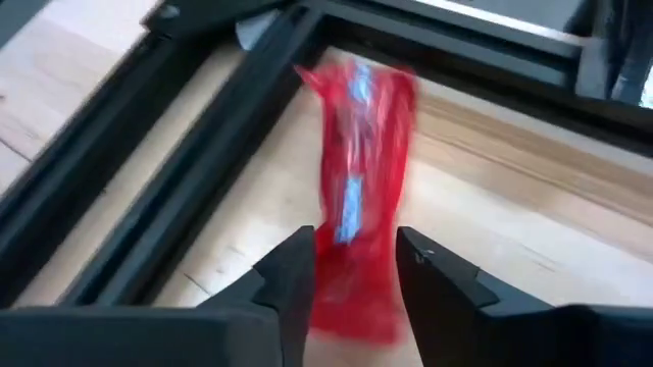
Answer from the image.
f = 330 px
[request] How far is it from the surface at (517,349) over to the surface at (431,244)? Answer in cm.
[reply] approx. 4.3 centimetres
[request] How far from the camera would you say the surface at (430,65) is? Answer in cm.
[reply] approx. 14.0 centimetres
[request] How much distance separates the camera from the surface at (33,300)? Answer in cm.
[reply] approx. 13.4 centimetres
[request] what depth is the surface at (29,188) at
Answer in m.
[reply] approx. 0.135 metres
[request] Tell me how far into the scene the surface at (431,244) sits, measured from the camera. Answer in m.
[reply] approx. 0.089 metres
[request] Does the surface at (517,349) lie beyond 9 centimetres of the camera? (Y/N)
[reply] N
